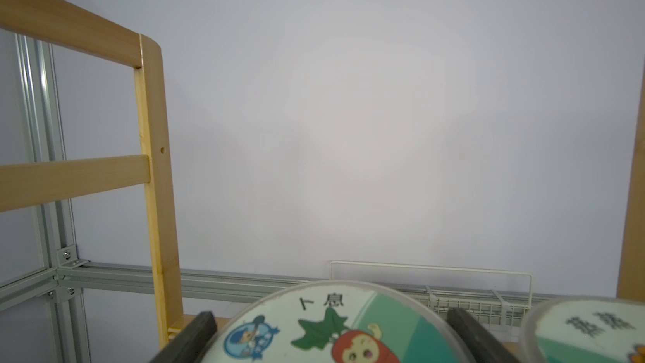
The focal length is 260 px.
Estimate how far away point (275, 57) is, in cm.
37.2
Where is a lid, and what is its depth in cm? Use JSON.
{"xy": [333, 346], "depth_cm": 7.9}
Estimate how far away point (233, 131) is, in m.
0.397
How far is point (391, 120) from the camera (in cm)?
35.8
